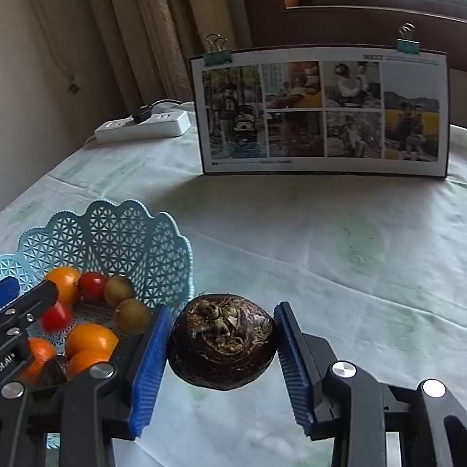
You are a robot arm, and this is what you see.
[request] In 'from the camera, the rough dark-brown round fruit near (x=224, y=339) is on the ___ of the brown rough-skinned fruit near (x=53, y=374)', which option is correct, right or left?
[reply] Right
[request] A speaker who always confuses left and right asks for 'the left one' of the tan round fruit near (x=131, y=317) and the rough dark-brown round fruit near (x=224, y=339) in this picture. Which do they actually want, the tan round fruit near (x=131, y=317) or the rough dark-brown round fruit near (x=224, y=339)?
[reply] The rough dark-brown round fruit
[request] Would it be false to say the tan round fruit near (x=131, y=317) is to the right of the brown rough-skinned fruit near (x=53, y=374) from the camera's view?
[reply] No
[request] By the rule that equal-sized things look smaller with distance, which of two equal-sized objects at these positions would seem smallest, the rough dark-brown round fruit near (x=224, y=339) or the brown rough-skinned fruit near (x=53, y=374)?
[reply] The brown rough-skinned fruit
